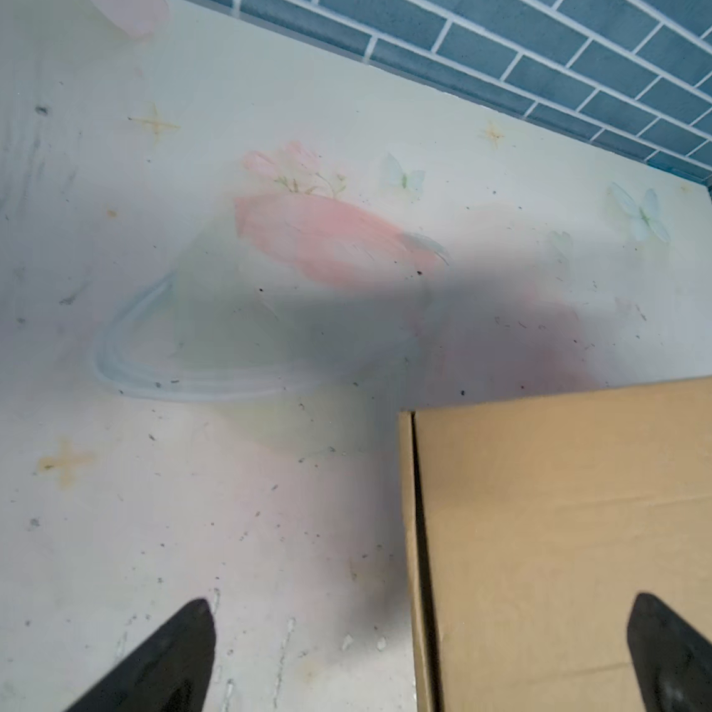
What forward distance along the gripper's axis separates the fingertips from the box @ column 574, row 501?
0.084 metres in the pointing direction.

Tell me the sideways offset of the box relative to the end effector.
Around 0.073 metres right.

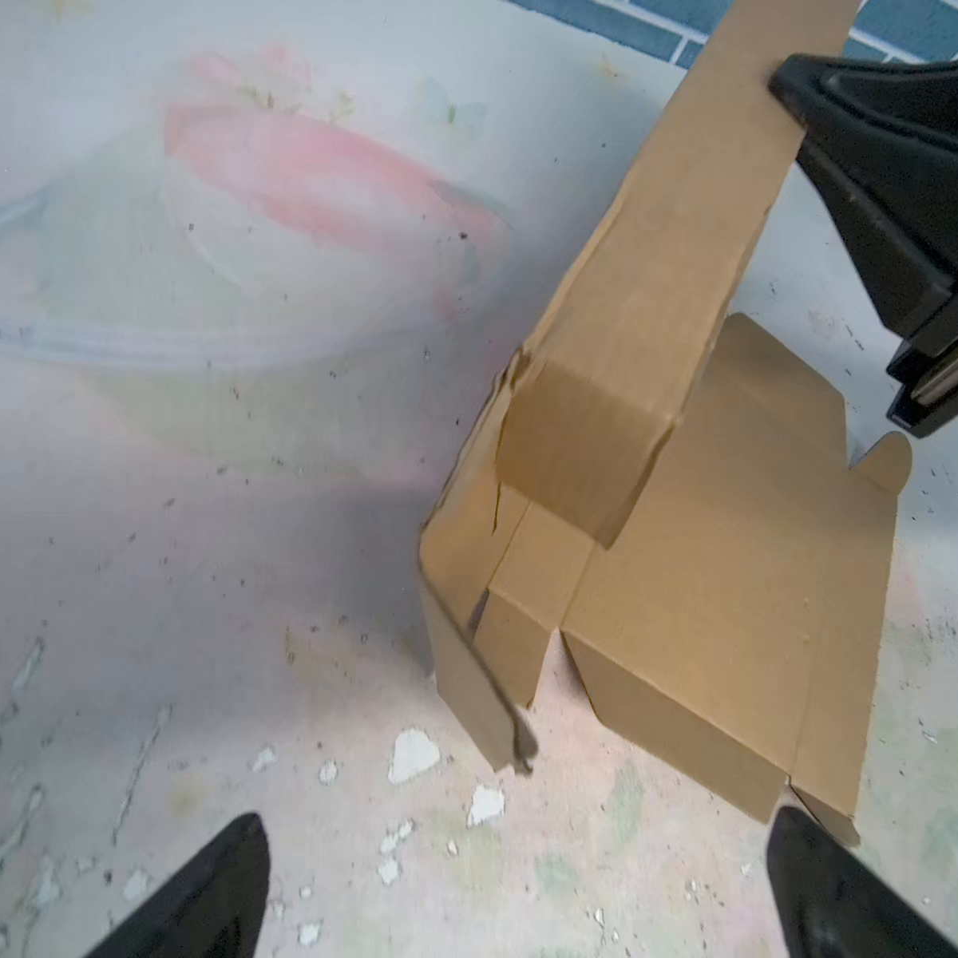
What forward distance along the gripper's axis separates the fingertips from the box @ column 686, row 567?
0.182 metres in the pointing direction.

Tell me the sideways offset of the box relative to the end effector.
Around 0.094 metres right.

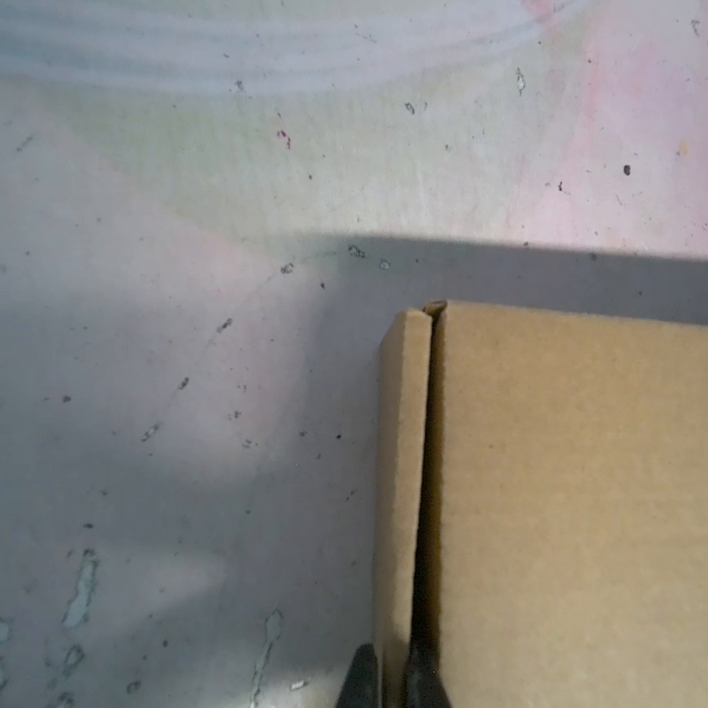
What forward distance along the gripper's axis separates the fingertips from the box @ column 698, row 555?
0.021 metres in the pointing direction.

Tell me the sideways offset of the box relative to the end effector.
Around 0.080 metres right.

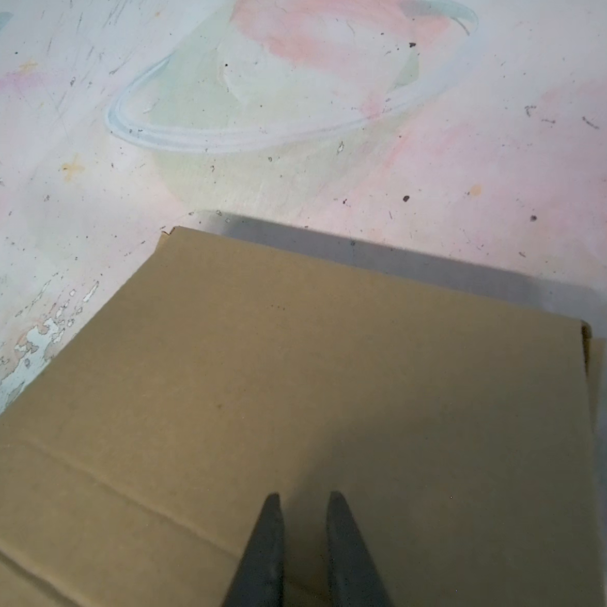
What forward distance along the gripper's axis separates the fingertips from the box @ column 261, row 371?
0.050 metres in the pointing direction.

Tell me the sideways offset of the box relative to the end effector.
Around 0.013 metres left.

